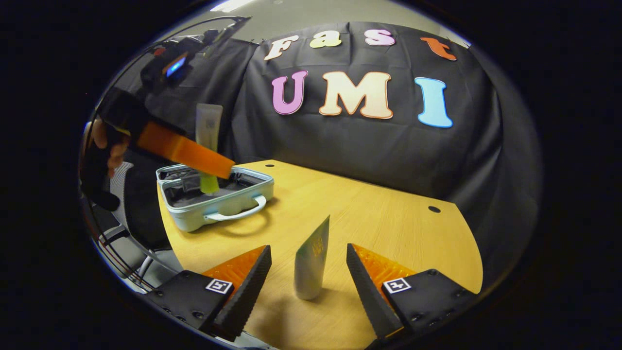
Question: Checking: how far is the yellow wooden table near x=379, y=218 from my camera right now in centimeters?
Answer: 42.7 centimeters

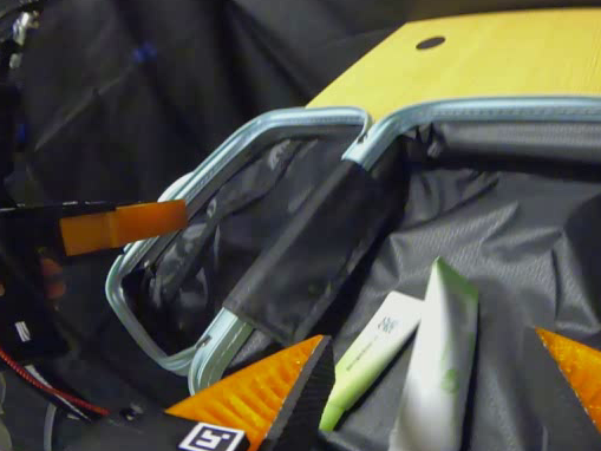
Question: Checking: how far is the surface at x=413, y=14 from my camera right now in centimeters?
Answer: 61.0 centimeters

